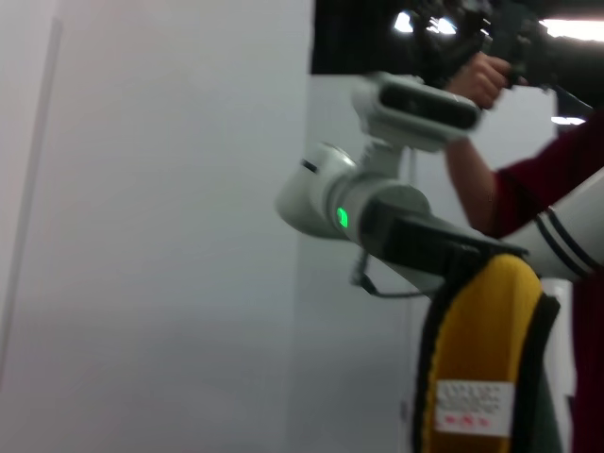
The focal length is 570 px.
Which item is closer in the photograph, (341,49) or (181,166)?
(181,166)

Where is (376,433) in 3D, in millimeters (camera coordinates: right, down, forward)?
(195, 497, 1404)

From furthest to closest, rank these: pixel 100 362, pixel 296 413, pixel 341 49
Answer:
pixel 341 49 → pixel 296 413 → pixel 100 362

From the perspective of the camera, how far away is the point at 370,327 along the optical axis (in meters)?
1.445

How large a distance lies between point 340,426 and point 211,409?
2.167ft

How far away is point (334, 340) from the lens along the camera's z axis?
1.432m

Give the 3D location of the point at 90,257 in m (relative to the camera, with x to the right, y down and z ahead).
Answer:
(-0.301, 0.041, 0.847)

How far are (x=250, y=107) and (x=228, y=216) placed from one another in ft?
0.599

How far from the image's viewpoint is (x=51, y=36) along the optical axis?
0.894m

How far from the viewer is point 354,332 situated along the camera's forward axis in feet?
4.723

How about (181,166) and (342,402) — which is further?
(342,402)

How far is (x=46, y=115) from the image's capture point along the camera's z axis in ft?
2.900

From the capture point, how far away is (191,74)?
36.25 inches

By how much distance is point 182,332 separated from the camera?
2.746 feet

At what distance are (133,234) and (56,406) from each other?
0.850ft

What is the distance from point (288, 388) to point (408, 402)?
2.233 feet

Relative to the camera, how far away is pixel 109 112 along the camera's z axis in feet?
2.940

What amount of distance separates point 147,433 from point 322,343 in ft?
2.233

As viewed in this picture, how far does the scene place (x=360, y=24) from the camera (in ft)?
14.995

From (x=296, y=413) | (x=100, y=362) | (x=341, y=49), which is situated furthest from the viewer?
(x=341, y=49)

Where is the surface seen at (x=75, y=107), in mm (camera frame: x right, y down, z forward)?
(-338, -188, 893)

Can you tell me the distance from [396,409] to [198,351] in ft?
2.460
